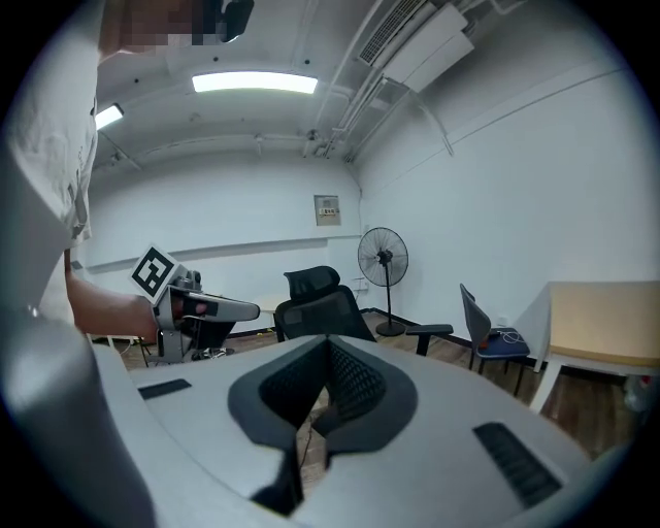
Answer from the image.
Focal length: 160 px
For the point at x=432, y=209 and the point at x=243, y=246, which is farther from the camera?
a. the point at x=243, y=246 b. the point at x=432, y=209
a
Tell me by how much the point at x=420, y=266 is farther from the camera than the point at x=468, y=205.
a. 0.31m b. 0.67m c. 1.42m d. 0.15m
b
Which has more distance from the camera: the point at x=404, y=168 or the point at x=249, y=184?
a. the point at x=404, y=168 b. the point at x=249, y=184
b
What is the true 3D distance from the point at x=432, y=209 to the point at x=462, y=169?
a. 0.55m b. 0.91m
a
Where along the depth axis is the point at x=462, y=169, counting from the camera?
a. 1.13m b. 0.78m c. 0.54m d. 1.63m
a
